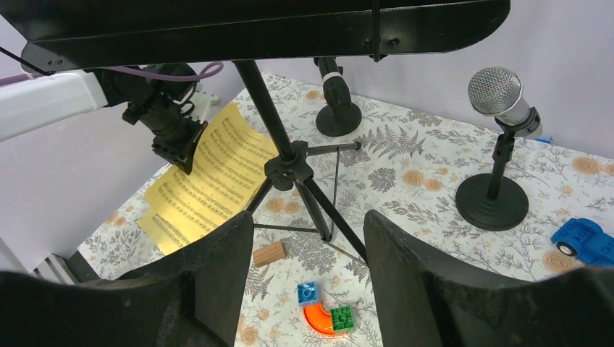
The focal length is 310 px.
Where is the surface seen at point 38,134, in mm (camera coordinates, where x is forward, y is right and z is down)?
(650, -570, -90)

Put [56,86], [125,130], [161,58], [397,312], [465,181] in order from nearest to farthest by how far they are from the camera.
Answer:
[397,312], [161,58], [56,86], [465,181], [125,130]

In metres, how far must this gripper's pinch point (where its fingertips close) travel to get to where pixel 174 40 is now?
0.17

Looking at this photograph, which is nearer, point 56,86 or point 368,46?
point 368,46

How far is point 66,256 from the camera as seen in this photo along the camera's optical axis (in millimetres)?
771

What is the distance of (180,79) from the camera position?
0.51m

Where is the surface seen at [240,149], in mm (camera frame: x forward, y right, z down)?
(758, -169, -67)

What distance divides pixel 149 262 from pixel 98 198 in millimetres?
268

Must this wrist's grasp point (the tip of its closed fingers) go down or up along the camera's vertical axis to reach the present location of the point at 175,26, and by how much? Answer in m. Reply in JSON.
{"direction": "up", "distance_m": 0.131}

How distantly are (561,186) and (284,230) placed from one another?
50.1cm

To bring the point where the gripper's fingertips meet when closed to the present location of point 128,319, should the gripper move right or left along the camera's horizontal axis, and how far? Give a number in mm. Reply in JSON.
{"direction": "left", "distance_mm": 29}

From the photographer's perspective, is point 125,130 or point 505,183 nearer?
point 505,183

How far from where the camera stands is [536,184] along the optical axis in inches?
21.57

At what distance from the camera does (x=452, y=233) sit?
0.54 metres

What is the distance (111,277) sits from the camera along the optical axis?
664 mm

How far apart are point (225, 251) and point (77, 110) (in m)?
0.45

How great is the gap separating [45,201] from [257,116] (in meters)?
0.53

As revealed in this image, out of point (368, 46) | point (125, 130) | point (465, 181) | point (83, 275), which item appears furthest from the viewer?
point (125, 130)

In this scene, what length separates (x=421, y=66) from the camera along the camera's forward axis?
0.64m

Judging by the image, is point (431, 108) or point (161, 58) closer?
point (161, 58)

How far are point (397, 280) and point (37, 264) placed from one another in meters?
0.95

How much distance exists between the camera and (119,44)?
247 millimetres

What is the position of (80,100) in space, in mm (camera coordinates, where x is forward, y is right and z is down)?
(418, -309, -103)

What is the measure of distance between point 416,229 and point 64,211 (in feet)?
2.62

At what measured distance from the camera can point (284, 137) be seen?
14.37 inches

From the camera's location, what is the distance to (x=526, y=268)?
1.552ft

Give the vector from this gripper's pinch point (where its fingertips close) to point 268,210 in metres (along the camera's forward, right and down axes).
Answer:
(0.514, -0.086, 0.053)
